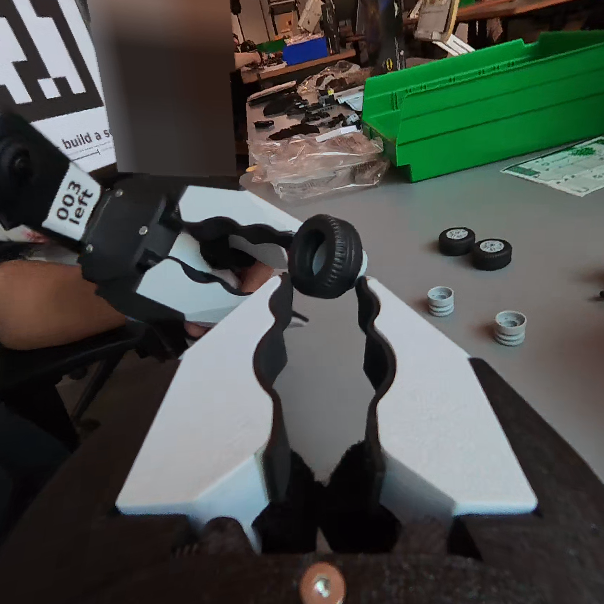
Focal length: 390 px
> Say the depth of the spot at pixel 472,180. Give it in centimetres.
45
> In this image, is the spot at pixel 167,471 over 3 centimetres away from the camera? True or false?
true
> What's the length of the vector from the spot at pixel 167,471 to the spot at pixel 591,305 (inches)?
11
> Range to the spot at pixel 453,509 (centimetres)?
6
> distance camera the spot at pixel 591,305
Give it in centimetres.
24
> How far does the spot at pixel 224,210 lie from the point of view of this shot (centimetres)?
22
